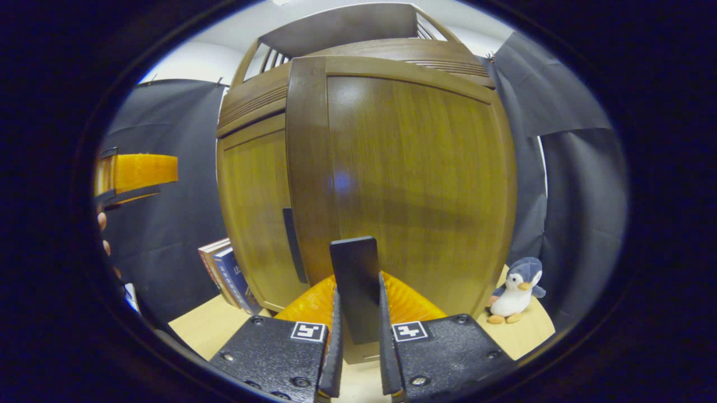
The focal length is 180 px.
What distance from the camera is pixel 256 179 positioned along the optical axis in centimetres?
27.7

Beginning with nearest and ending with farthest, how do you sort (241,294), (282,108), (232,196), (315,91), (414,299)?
(414,299) → (315,91) → (282,108) → (232,196) → (241,294)

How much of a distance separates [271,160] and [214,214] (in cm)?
87.7

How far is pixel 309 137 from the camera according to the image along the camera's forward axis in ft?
0.434

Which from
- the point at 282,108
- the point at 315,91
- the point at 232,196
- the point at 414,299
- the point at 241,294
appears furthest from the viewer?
the point at 241,294

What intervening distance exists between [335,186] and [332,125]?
2.38 inches

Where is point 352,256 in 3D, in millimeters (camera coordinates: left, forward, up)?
(5, 110, -37)

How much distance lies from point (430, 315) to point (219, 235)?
1131 millimetres

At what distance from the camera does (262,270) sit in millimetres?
337

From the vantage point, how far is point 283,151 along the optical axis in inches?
10.05

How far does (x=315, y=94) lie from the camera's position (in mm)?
124

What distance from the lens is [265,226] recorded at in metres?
0.298

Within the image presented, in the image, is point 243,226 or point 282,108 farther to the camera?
point 243,226

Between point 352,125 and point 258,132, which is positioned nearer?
point 352,125

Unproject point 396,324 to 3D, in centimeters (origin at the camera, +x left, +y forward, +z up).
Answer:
(-1.7, 6.5, -6.3)

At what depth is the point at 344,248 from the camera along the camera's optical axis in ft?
0.355

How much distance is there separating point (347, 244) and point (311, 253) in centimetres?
5.6

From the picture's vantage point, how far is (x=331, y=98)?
132mm

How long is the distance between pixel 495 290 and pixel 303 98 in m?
0.615

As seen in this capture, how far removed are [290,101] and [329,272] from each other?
0.176 metres

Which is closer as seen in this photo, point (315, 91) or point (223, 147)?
point (315, 91)

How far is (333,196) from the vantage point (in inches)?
5.85

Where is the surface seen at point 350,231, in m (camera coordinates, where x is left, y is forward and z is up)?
(0.008, 0.157, -0.026)
